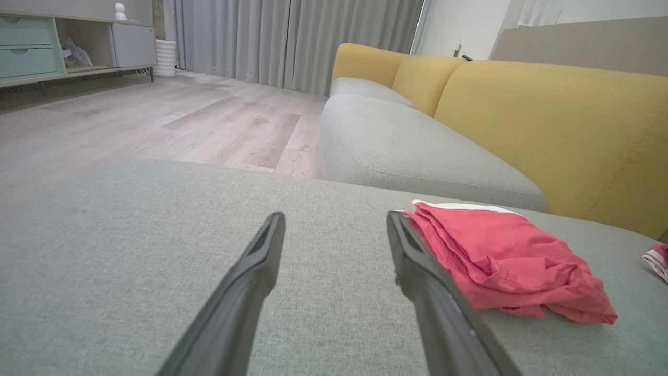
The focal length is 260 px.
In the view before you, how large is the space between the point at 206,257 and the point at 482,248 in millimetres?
241

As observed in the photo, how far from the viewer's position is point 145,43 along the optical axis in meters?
2.120

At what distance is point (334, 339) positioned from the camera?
17.3 cm

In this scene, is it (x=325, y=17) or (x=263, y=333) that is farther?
(x=325, y=17)

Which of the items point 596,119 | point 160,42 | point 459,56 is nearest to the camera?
point 596,119

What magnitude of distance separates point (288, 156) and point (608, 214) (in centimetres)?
126.8

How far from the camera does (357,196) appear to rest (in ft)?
1.209

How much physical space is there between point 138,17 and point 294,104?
1661mm

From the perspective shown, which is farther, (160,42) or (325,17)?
(325,17)

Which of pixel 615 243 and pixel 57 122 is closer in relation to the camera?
pixel 615 243

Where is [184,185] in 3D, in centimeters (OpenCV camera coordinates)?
(-19.1, -1.8, 32.3)

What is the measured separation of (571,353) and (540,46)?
1.586 meters

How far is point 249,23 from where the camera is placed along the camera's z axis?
303.7cm

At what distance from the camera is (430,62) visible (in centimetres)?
176.7

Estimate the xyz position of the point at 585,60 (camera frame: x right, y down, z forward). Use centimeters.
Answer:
(101.5, -55.8, 96.6)

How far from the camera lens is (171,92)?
216.3 cm

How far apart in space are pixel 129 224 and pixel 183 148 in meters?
1.189

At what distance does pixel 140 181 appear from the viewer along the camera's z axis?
317 mm

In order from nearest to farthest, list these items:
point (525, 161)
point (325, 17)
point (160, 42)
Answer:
point (525, 161), point (160, 42), point (325, 17)

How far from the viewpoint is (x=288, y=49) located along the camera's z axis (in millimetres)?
3196

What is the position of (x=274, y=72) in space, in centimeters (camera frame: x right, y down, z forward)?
(-78.4, -166.8, 332.3)

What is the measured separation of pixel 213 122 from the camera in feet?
5.434

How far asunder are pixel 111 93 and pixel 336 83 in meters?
1.750
